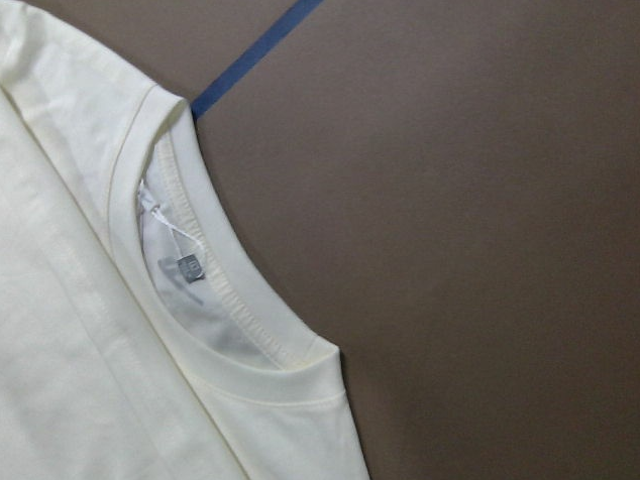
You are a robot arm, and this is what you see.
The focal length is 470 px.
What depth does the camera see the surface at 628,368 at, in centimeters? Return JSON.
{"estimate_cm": 21.5}
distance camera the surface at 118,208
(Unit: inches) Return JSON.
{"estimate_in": 11.1}
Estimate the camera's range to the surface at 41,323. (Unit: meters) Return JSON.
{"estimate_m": 0.301}
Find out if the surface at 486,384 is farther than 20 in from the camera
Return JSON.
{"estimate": false}
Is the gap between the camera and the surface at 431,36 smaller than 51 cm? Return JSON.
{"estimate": true}
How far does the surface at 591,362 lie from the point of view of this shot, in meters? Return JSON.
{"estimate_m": 0.219}
